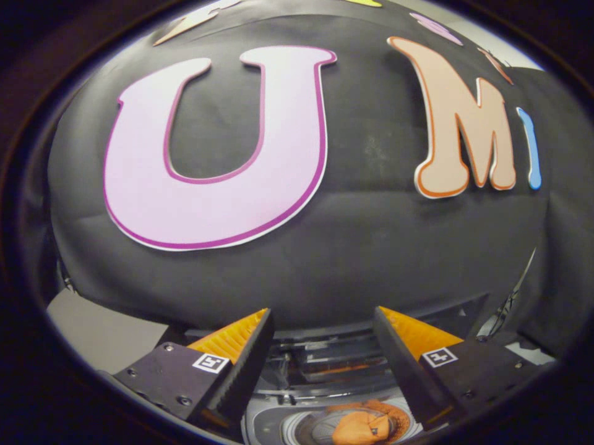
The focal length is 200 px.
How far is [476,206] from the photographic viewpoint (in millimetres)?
237

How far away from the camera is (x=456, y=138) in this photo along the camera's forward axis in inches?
7.24

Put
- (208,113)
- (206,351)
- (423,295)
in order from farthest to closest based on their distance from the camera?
(423,295) → (208,113) → (206,351)

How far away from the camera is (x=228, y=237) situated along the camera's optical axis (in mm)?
192

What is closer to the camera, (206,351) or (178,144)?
(206,351)

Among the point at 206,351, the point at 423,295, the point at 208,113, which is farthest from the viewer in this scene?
the point at 423,295

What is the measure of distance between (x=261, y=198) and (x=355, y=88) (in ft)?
0.598

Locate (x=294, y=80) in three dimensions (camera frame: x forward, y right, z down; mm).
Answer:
(165, -10, -175)

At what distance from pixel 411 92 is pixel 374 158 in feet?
0.448

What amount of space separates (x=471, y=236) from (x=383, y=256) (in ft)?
0.620

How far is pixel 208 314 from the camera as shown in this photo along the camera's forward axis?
205 mm

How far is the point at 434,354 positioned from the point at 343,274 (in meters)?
0.169

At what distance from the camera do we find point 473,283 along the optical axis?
0.276 metres

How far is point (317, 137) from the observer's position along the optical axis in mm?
187

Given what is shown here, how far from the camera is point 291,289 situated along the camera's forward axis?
21.7 cm

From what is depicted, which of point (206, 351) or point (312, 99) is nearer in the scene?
point (206, 351)

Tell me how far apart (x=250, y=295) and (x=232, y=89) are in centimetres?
26.1

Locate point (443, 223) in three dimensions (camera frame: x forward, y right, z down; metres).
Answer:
(0.233, 0.207, -0.001)

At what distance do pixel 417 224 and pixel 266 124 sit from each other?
0.224 m

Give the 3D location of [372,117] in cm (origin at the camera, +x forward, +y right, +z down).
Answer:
(18.9, 8.0, -13.9)

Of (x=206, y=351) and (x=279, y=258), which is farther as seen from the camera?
(x=279, y=258)

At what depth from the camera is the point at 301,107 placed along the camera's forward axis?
17.6cm

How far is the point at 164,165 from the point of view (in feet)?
0.557
